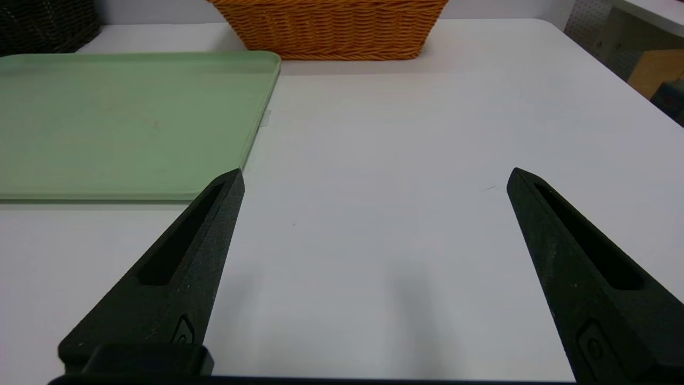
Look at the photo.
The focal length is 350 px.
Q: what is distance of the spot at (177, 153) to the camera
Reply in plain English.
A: Approximately 30.8 centimeters.
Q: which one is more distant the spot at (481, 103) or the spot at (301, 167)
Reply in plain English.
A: Looks like the spot at (481, 103).
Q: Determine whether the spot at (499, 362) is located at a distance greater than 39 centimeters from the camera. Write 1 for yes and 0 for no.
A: 0
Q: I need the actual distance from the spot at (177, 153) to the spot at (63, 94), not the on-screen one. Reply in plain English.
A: 20.7 centimeters or so.
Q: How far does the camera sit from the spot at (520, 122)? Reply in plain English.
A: 33.3 centimeters from the camera.
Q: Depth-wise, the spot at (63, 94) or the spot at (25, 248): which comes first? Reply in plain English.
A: The spot at (25, 248) is the nearer one.
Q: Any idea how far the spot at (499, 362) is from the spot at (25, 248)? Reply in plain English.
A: They're about 30.8 centimeters apart.
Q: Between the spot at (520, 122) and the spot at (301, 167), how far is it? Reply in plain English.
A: 21.6 centimeters or so.
